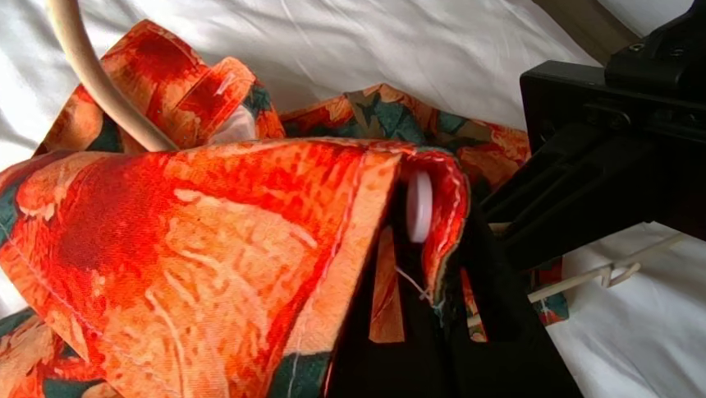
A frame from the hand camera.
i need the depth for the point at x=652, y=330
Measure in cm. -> 36.1cm
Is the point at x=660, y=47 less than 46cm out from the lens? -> yep
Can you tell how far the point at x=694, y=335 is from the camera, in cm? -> 35.0cm
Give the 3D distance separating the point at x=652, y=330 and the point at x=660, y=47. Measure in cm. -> 24.8cm
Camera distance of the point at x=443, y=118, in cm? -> 41.9cm
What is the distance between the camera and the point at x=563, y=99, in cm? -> 21.2cm
